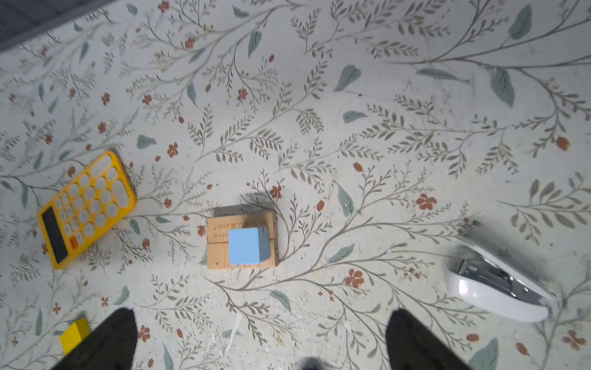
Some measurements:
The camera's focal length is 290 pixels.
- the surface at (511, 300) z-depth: 23.0cm
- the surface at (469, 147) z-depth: 26.6cm
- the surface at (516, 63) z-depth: 26.3cm
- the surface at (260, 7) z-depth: 32.5cm
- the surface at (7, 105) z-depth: 41.8cm
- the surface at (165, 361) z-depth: 31.3cm
